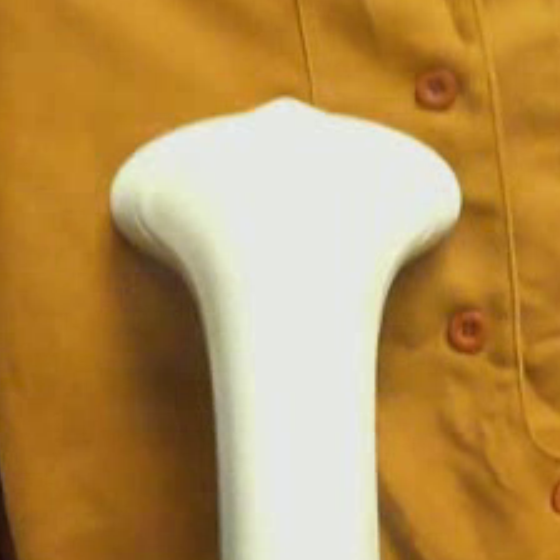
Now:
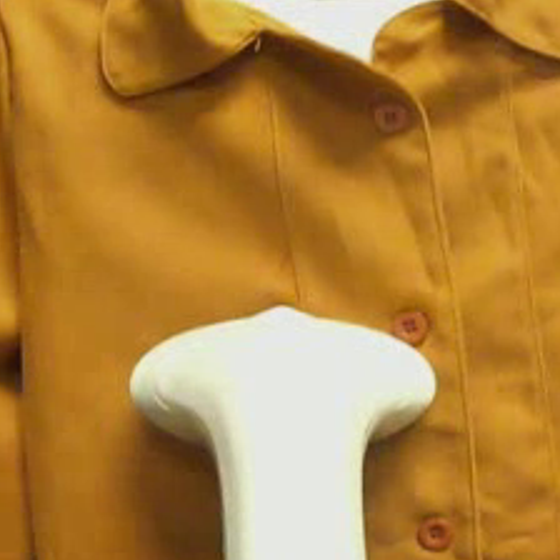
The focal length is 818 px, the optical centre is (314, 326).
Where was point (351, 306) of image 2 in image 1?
[369, 65]
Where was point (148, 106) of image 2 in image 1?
out of view
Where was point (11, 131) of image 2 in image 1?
out of view
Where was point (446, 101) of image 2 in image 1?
out of view
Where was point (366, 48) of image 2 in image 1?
out of view
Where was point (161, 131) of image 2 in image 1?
out of view
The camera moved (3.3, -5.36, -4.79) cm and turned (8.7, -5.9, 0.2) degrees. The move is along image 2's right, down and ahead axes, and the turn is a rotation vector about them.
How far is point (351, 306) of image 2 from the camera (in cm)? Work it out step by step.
Match in image 1: (369, 65)
Lens distortion: too large to triangulate
Depth by eye: about 33.4 cm
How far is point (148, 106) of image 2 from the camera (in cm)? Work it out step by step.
Match in image 1: out of view, so can't triangulate
Depth by eye: about 34.4 cm
